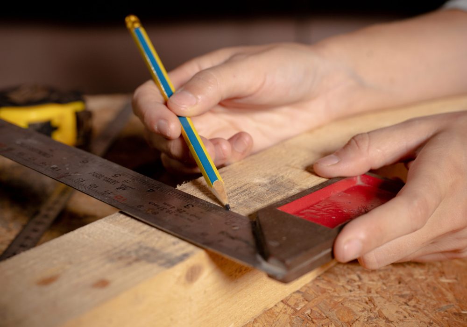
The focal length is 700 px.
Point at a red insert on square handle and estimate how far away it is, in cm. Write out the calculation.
Pixel: (342, 200)
Edges: (278, 209), (399, 188)
Span in pixels = √((399 - 278)² + (209 - 188)²) = 123 px
Actual span ≈ 6.0 cm
Depth = focal length × actual span / span in pixels = 700 × 6.0 / 123 = 34.1 cm
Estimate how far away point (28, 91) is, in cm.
54.9
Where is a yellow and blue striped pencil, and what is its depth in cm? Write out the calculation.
Pixel: (184, 121)
Edges: (129, 16), (229, 208)
Span in pixels = √((229 - 129)² + (208 - 16)²) = 216 px
Actual span ≈ 11.9 cm
Depth = focal length × actual span / span in pixels = 700 × 11.9 / 216 = 38.6 cm
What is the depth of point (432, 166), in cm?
34.4
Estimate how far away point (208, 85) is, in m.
0.390
